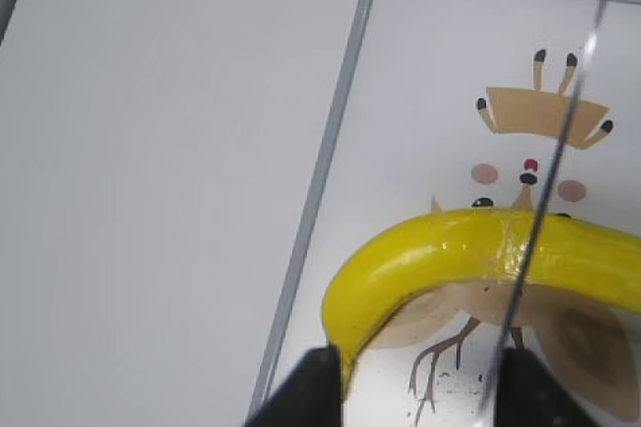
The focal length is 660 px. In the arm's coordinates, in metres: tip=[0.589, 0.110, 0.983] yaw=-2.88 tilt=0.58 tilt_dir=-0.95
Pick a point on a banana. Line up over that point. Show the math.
Banana: pixel (511, 256)
Spot straight below the gripper: (506, 369)
Error right in the image ≈ 0.005 m
Error up in the image ≈ 0.049 m
Image right, in the arm's axes = (cos(yaw), sin(yaw)) = (cos(-2.88), sin(-2.88)) = (-0.966, -0.259)
Image up, in the arm's axes = (-sin(yaw), cos(yaw)) = (0.259, -0.966)
Move = error right · image right + error up · image up = 0.005 · (-0.966, -0.259) + 0.049 · (0.259, -0.966) = (0.008, -0.049) m
Target = tip + move = (0.589, 0.110) + (0.008, -0.049) = (0.597, 0.061) m
Length of the move = √(0.008² + (-0.049)²) = 0.050 m
Lined up before moving (within 0.02 m)? 0.050 ≥ 0.02, so no
